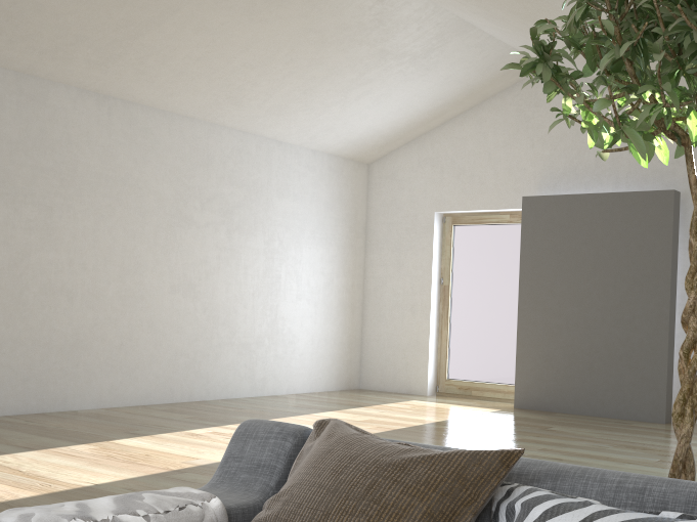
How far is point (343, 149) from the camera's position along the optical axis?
10642 millimetres

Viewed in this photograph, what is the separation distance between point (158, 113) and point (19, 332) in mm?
2450

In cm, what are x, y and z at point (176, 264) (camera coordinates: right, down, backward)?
(-165, 4, -879)

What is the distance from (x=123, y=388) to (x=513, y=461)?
279 inches

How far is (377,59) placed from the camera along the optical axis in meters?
8.80

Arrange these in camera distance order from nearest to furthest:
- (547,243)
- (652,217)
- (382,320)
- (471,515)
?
(471,515), (652,217), (547,243), (382,320)

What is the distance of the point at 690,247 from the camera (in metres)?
1.99

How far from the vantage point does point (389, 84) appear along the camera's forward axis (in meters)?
9.35

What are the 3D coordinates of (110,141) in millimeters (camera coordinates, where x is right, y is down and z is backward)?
(-2111, -1051, -8190)

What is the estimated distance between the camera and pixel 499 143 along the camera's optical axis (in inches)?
401

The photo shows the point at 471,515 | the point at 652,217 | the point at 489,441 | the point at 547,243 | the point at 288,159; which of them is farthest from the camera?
the point at 288,159

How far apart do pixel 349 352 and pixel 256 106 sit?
335cm

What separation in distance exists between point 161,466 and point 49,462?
0.65m

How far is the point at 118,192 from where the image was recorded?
325 inches

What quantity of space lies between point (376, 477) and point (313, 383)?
28.9ft

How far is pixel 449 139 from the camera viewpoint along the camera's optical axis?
10585 millimetres

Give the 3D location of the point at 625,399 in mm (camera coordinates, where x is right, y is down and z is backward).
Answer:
(2717, 1358, -8761)

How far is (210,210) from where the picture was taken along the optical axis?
360 inches

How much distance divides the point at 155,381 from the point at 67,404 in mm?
967

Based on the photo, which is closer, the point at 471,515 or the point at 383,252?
the point at 471,515

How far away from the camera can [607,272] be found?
353 inches

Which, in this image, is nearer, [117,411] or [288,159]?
[117,411]

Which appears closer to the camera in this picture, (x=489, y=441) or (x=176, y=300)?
(x=489, y=441)
